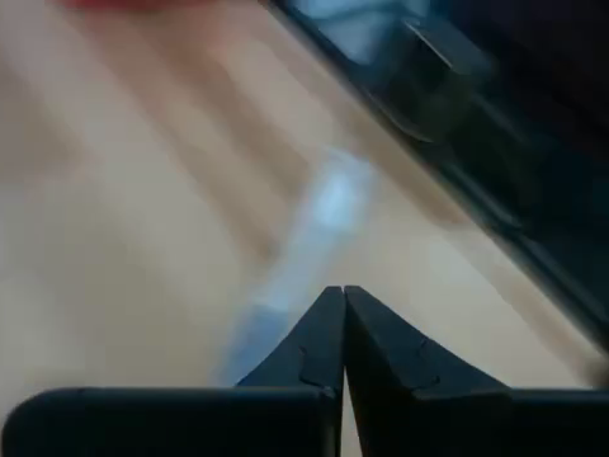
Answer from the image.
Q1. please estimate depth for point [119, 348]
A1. 5.6 in

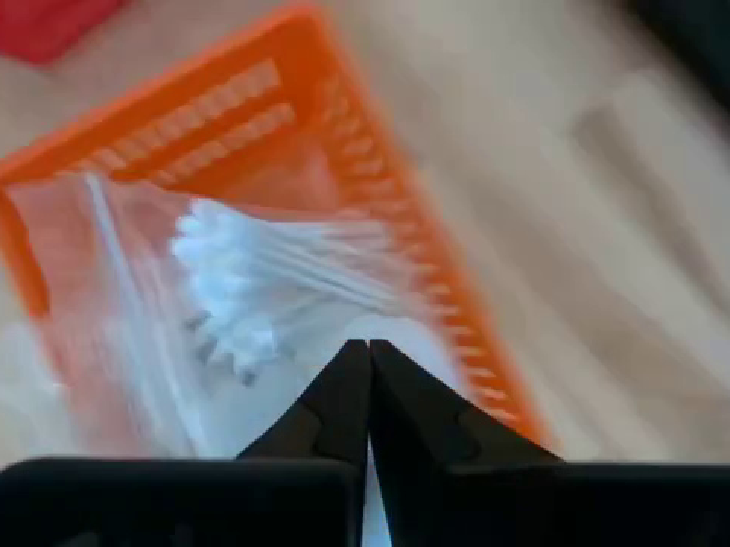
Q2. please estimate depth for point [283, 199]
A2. 7.3 in

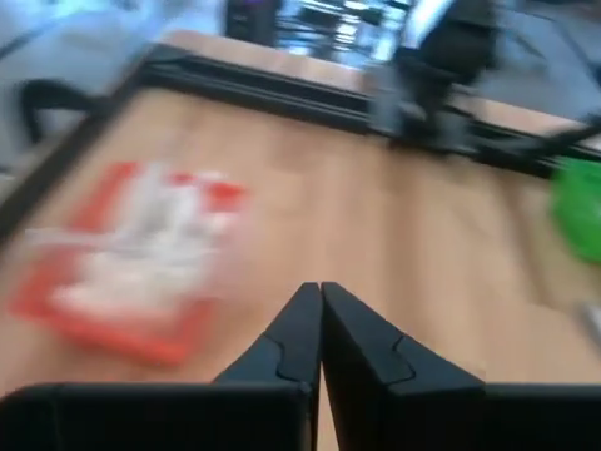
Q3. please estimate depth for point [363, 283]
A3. 14.1 in

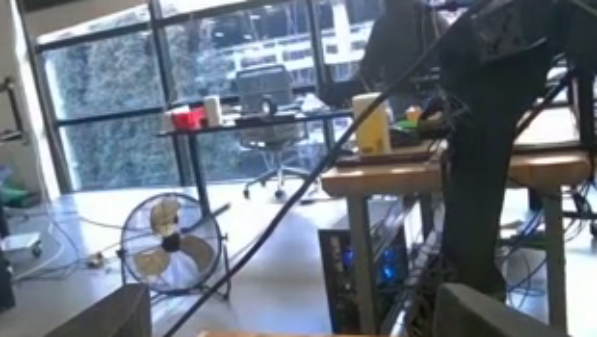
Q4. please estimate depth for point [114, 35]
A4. 207.2 in

